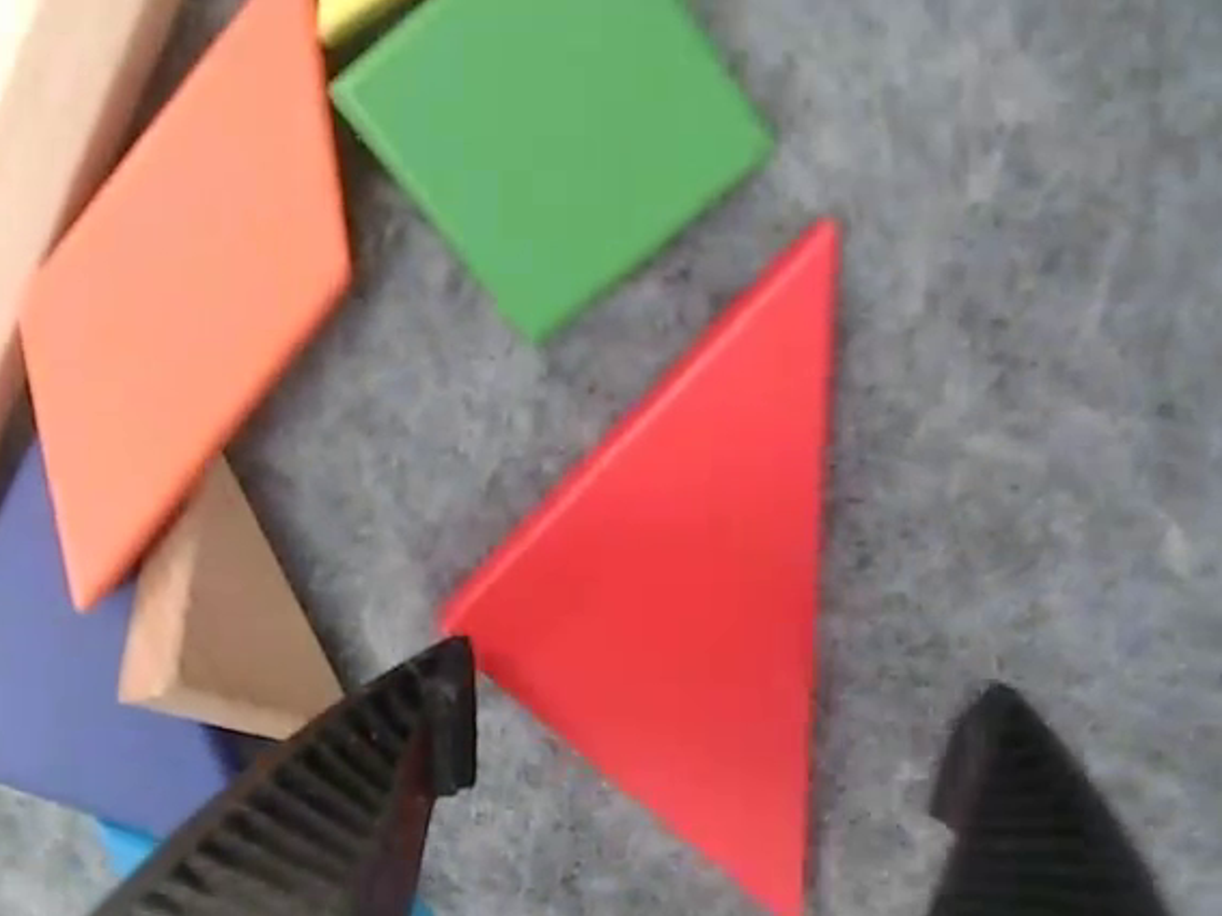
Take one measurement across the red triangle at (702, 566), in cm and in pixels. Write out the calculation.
Physical size ≈ 4.3 cm
Edge pixels: (489, 556), (821, 573)
Apparent size = √((821 − 489)² + (573 − 556)²) = 332 px
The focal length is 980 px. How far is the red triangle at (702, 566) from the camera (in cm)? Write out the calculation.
Depth = focal length × physical size / apparent size = 980 × 4.3 / 332 = 12.7 cm
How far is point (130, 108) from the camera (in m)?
0.11
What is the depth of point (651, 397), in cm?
12.1
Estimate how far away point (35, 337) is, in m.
0.11
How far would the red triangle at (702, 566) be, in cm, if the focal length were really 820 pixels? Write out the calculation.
Depth = focal length × physical size / apparent size = 820 × 4.3 / 332 = 10.6 cm
